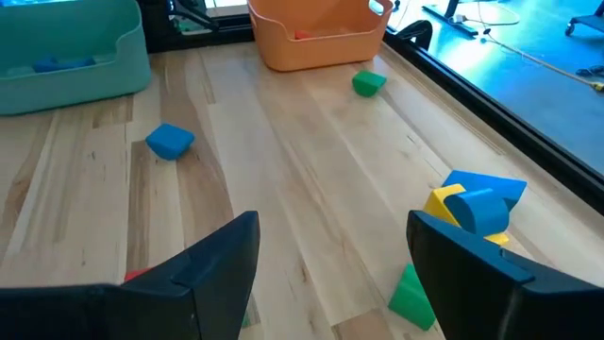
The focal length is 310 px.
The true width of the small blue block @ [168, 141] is 3.5cm.
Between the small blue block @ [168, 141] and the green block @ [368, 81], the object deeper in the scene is the green block.
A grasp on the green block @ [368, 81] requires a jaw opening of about 3.6cm.
